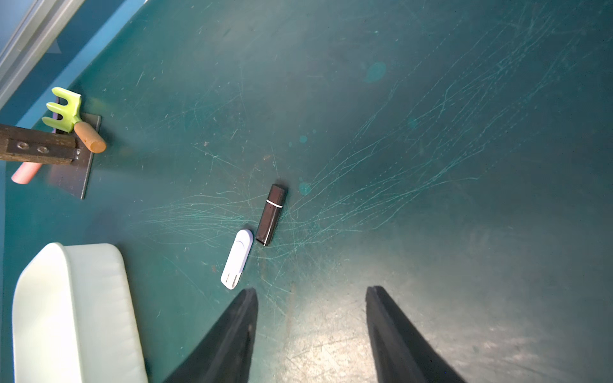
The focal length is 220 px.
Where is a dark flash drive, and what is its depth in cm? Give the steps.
Location: (275, 200)
Edge pixels: (261, 243), (280, 186)
Span in the image = √((280 - 261)² + (243 - 186)²) = 60 px
Physical span ≈ 5.7 cm
Distance = focal length · physical span / span in the image = 220 · 5.7 / 60 = 20.9 cm
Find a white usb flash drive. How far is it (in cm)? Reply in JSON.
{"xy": [241, 246], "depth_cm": 22.7}
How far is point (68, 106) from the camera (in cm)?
40.9
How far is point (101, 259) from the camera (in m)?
0.29
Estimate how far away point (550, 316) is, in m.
0.14
